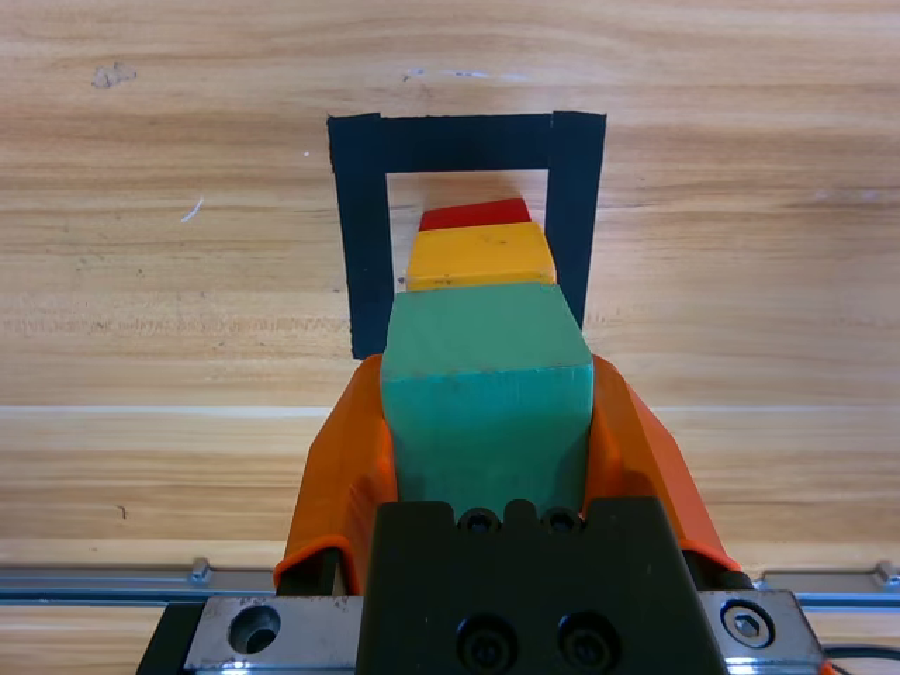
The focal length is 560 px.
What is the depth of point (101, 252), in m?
0.230
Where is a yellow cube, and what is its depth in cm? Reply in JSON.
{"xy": [478, 256], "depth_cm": 15.2}
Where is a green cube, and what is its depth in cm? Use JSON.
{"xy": [485, 408], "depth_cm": 11.0}
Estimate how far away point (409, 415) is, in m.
0.111
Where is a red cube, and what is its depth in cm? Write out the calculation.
Location: (477, 214)
Opposite edges: (423, 218), (528, 209)
Size in the image = sqrt((528 - 423)^2 + (218 - 209)^2) = 105 px
True size: about 4.0 cm
Depth = focal length * true size / size in the image = 560 * 4.0 / 105 = 21.3 cm
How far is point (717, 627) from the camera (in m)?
0.072
